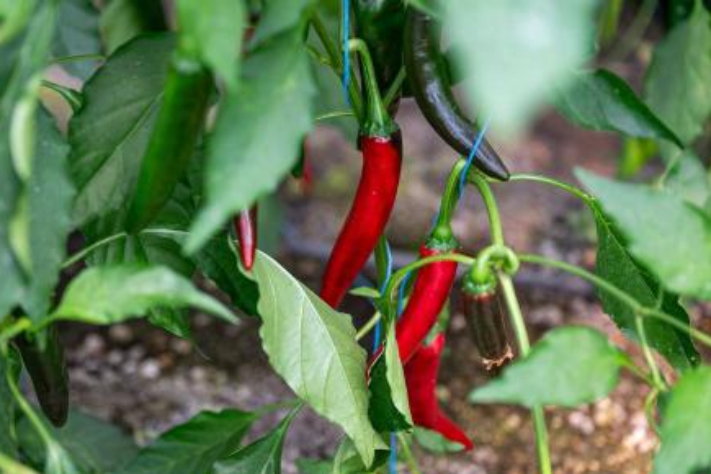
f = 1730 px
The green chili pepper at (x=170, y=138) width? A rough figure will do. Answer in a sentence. Measured across, the green chili pepper at (x=170, y=138) comes to 21 millimetres.
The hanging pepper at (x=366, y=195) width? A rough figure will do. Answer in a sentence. Measured across, the hanging pepper at (x=366, y=195) comes to 20 millimetres.
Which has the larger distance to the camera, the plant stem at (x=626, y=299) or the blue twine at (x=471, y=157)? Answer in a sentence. Of the plant stem at (x=626, y=299) and the blue twine at (x=471, y=157), the camera is farther from the blue twine.
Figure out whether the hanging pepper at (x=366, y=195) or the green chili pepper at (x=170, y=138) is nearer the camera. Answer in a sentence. In the comparison between the green chili pepper at (x=170, y=138) and the hanging pepper at (x=366, y=195), the closer to the camera is the green chili pepper.
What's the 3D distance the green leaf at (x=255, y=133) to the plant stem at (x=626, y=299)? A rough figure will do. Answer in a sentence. Taking depth into account, the green leaf at (x=255, y=133) and the plant stem at (x=626, y=299) are 186 millimetres apart.
